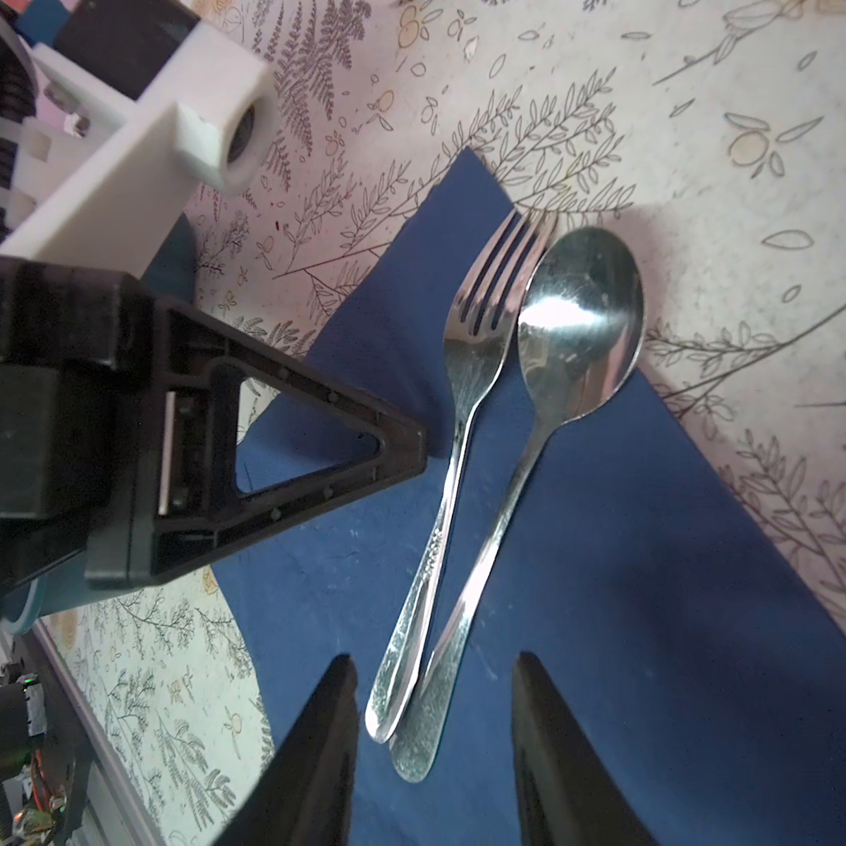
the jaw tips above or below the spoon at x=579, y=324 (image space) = below
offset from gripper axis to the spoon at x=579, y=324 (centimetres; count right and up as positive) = 3.8, 5.2
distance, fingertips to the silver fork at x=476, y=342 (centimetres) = 8.7
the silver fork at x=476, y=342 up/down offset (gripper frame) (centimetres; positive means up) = 4.1
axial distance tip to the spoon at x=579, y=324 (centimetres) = 5.3
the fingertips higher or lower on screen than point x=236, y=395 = lower
